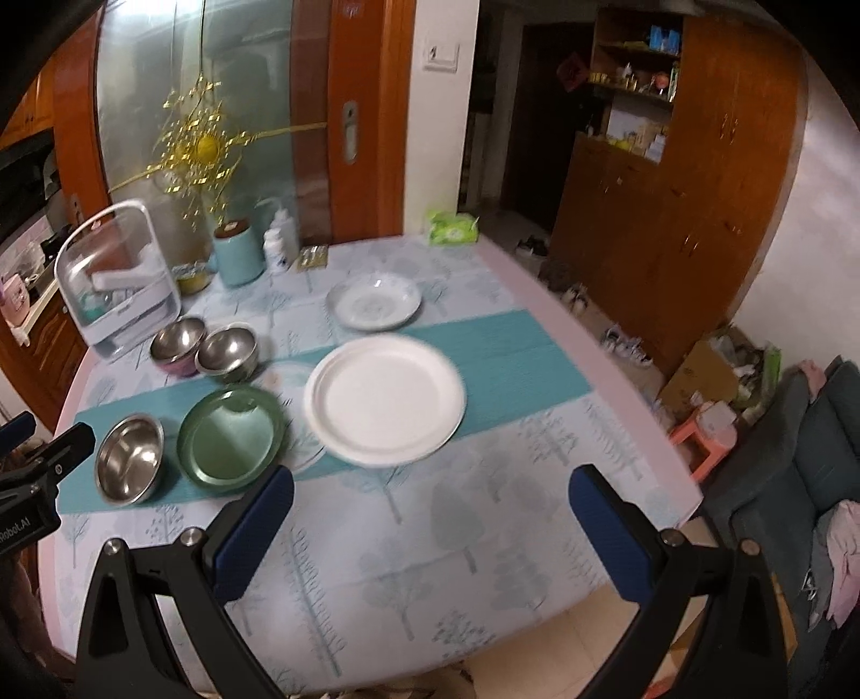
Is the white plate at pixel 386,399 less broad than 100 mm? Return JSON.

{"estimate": false}

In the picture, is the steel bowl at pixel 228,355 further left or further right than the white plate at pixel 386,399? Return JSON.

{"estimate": "left"}

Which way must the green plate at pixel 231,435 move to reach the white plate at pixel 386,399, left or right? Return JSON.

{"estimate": "right"}

